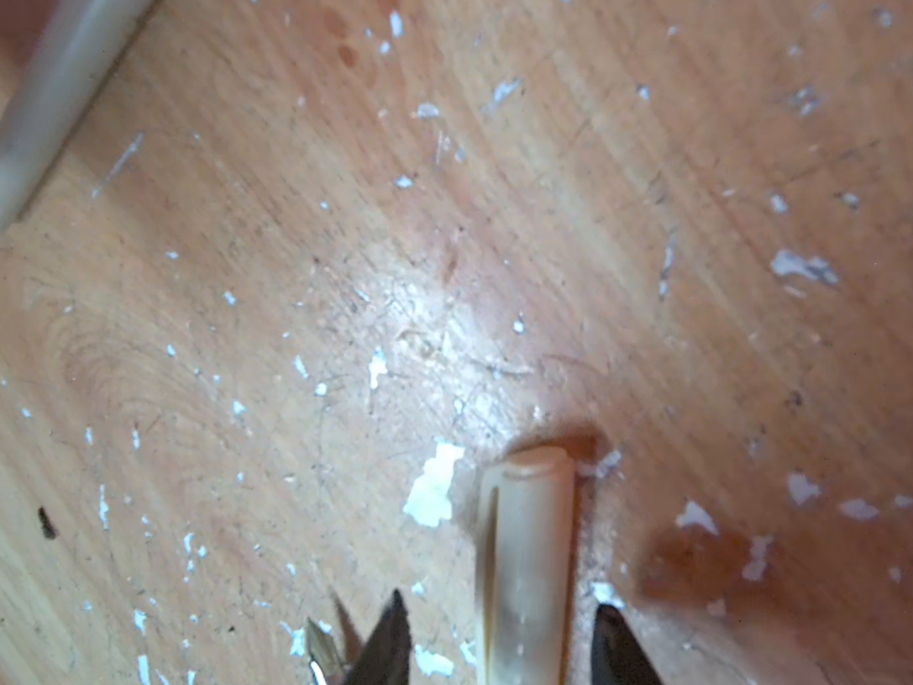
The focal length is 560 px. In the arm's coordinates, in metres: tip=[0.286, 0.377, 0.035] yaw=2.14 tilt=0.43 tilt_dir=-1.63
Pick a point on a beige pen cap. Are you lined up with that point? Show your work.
Beige pen cap: pixel (526, 489)
Where the gripper would land: (506, 607)
Error right in the picture ≈ 0.004 m
Error up in the picture ≈ 0.023 m
Picture right, in the arm's axes = (cos(yaw), sin(yaw)) = (cos(2.14), sin(2.14)) = (-0.539, 0.842)
Picture up, in the arm's axes = (-sin(yaw), cos(yaw)) = (-0.842, -0.539)
Move = error right × picture right + error up × picture up = 0.004 × (-0.539, 0.842) + 0.023 × (-0.842, -0.539) = (-0.022, -0.009) m
Target = tip + move = (0.286, 0.377) + (-0.022, -0.009) = (0.264, 0.368) m
Distance to move = √((-0.022)² + (-0.009)²) = 0.024 m
Lined up (within 0.02 m)? 0.024 ≥ 0.02, so no
